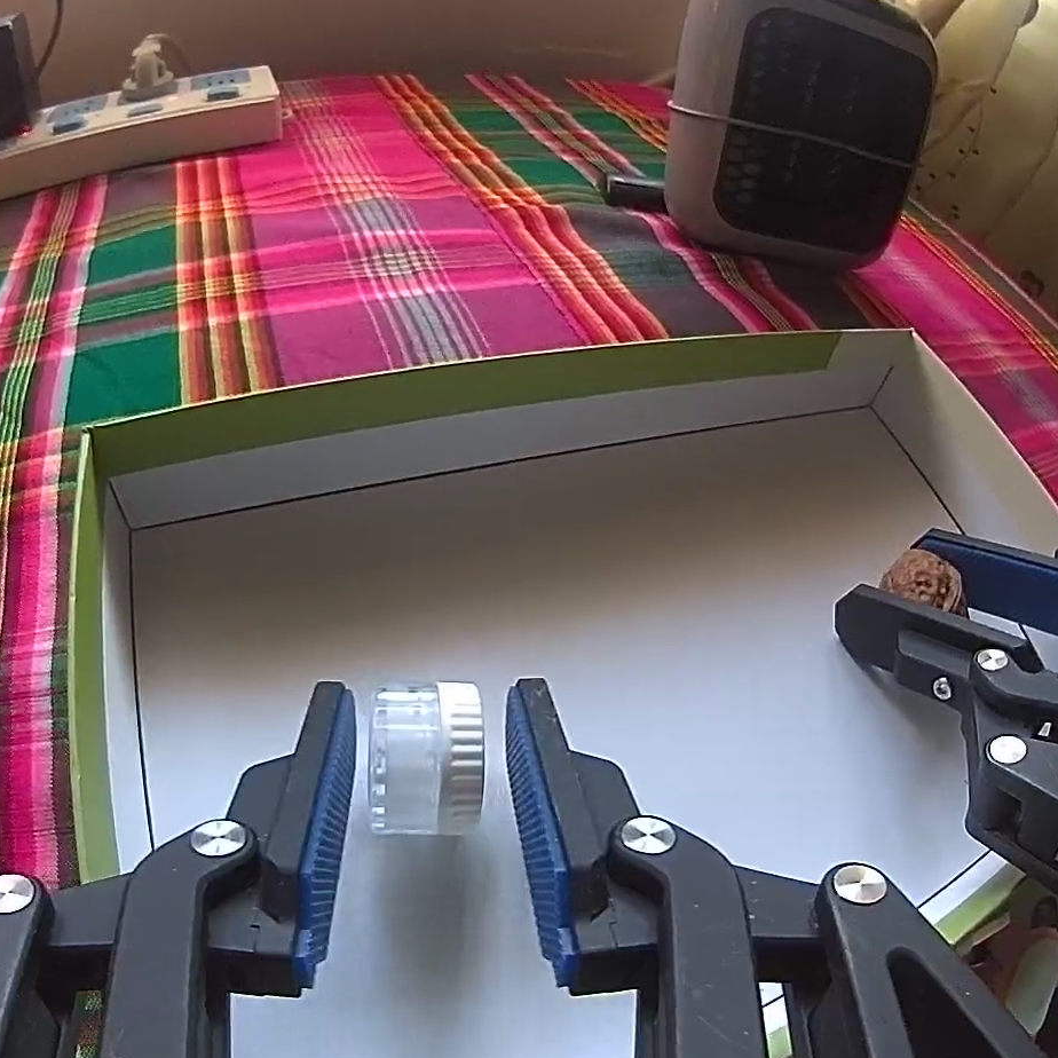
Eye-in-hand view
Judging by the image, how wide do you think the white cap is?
~0.7 inches.
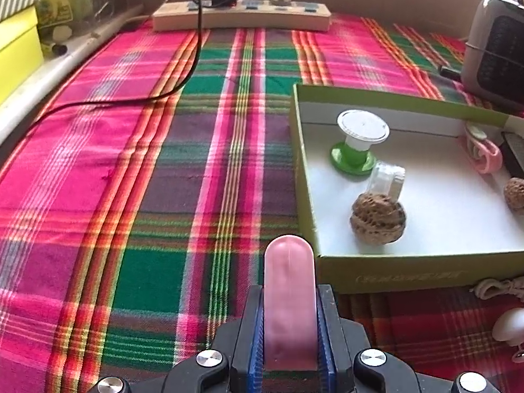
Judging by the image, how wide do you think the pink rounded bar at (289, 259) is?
~0.7 inches.
